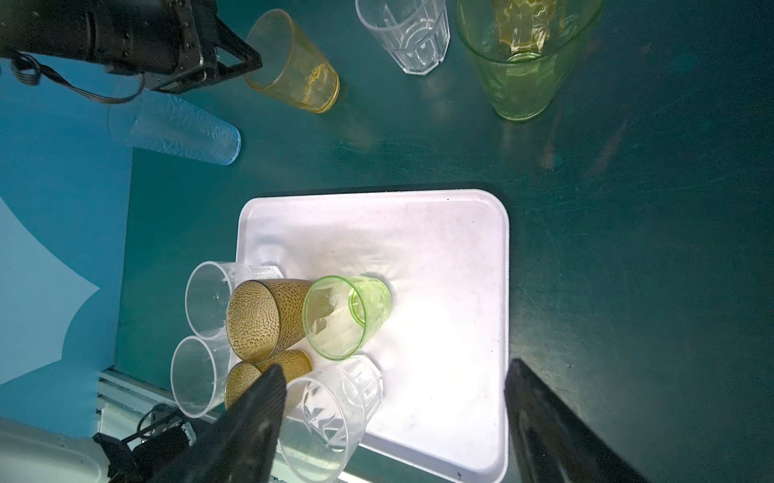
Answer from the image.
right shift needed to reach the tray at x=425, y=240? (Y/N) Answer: Y
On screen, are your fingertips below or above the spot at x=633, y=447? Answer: The fingertips appear above the spot at x=633, y=447 in the image.
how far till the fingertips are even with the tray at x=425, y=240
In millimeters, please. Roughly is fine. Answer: 203 millimeters in the pointing direction.
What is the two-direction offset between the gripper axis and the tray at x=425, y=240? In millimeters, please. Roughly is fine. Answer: It's 45 millimeters to the right and 67 millimeters down in the gripper's frame.
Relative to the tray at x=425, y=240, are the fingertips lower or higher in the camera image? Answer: In the camera image, the fingertips appear lower than the tray at x=425, y=240.
